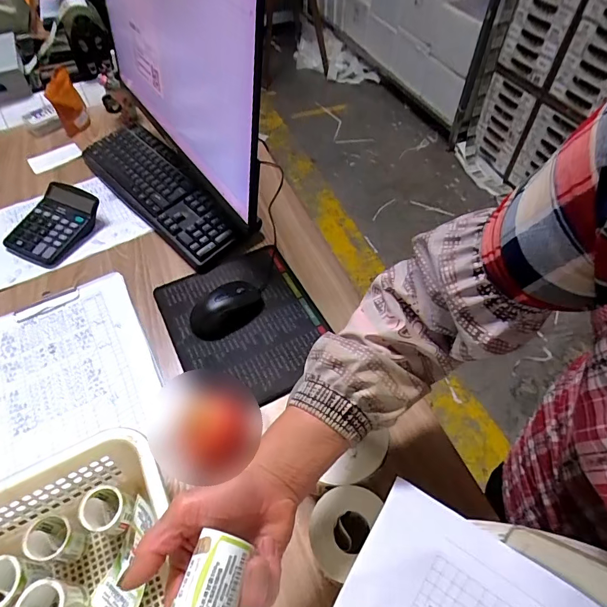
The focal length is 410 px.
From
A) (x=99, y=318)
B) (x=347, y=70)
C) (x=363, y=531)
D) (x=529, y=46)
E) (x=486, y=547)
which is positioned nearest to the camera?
(x=486, y=547)

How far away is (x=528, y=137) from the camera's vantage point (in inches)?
69.23

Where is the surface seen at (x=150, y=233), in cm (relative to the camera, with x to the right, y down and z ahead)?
(-26.4, -12.2, 71.0)

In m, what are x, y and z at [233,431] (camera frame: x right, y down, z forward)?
(-0.078, 0.143, 0.457)

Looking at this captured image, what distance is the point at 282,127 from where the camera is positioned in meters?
2.12

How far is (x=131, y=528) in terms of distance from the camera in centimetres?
42.5

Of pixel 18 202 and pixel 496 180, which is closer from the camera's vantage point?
pixel 18 202

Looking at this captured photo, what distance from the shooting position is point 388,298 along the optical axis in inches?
13.37

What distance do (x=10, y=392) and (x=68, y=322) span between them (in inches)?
4.59

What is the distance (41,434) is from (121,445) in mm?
164

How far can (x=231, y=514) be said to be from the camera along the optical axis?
11.06 inches

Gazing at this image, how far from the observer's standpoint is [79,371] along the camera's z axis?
21.88 inches

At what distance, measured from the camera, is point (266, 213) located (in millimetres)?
734

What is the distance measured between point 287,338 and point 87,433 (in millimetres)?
277

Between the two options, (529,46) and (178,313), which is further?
(529,46)

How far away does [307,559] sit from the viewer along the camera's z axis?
0.42 metres

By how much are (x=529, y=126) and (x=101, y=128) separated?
5.619 ft

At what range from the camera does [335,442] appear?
32.2 centimetres

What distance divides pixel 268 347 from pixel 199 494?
29.8 cm

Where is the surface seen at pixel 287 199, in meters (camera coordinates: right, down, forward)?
(-0.029, -0.190, 0.749)

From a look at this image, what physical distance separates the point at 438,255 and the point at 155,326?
44.5 cm

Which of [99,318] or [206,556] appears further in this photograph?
[99,318]

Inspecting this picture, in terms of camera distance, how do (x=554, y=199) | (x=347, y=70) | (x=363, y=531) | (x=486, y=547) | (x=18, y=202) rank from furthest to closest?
(x=347, y=70) > (x=18, y=202) > (x=363, y=531) > (x=486, y=547) > (x=554, y=199)
